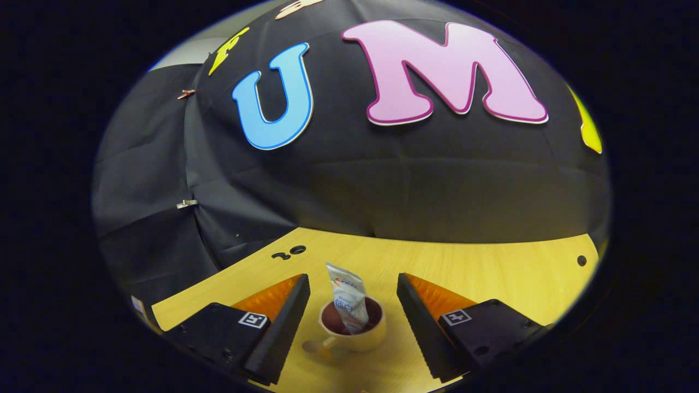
more distant of the table near column 491, row 273 / point column 277, row 258: point column 277, row 258
farther item, point column 342, row 96 vs point column 292, row 283: point column 342, row 96
point column 472, row 171 vs point column 322, row 199 farther: point column 322, row 199
depth of point column 494, row 150: 226 millimetres
Distance (the table near column 491, row 273, point column 442, row 144): 307 millimetres
true distance point column 342, row 96 to point column 472, row 171: 297 millimetres
point column 442, row 144 depth (from camera): 271 millimetres
